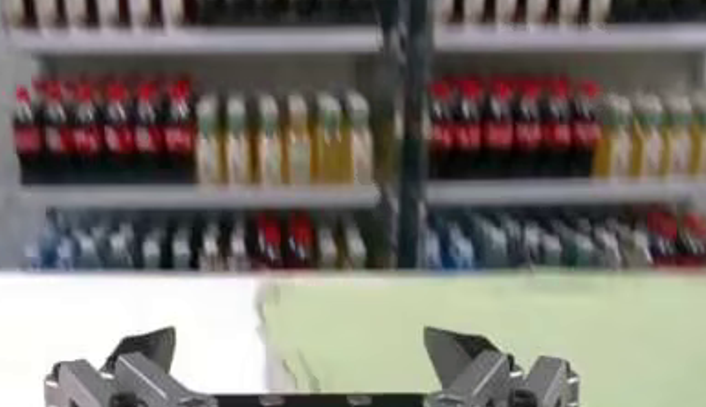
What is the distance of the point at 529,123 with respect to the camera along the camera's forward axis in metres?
1.42

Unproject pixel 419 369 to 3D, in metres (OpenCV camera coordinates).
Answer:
(0.052, 0.137, 0.517)

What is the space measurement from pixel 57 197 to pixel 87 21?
15.50 inches

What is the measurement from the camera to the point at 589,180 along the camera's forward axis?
1.52 metres

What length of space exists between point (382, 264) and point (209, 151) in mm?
487

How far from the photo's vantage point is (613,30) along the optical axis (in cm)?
139.6

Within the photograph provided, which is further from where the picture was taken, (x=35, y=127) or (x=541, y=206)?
(x=541, y=206)

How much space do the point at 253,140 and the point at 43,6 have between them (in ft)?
1.77

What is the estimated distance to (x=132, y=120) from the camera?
1.31 meters

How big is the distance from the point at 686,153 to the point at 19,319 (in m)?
1.52

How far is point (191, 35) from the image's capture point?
124.4 centimetres

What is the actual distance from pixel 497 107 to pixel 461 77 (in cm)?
13.1

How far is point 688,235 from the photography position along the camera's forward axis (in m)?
1.59

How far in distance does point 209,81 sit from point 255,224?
1.277 ft

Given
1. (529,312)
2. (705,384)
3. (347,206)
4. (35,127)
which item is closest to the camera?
(705,384)

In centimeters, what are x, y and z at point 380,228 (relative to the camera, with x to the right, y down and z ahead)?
(5.8, 5.7, 143.8)

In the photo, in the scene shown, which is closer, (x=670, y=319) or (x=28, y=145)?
(x=670, y=319)

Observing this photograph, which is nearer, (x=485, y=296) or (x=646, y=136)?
(x=485, y=296)

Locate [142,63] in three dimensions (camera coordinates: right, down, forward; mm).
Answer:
(-528, -351, 1450)

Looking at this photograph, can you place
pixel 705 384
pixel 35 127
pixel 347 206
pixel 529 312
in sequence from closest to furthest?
pixel 705 384, pixel 529 312, pixel 35 127, pixel 347 206

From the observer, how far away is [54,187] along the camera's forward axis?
1.27 m

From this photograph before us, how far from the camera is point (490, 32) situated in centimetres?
134.6

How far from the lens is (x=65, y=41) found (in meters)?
1.19
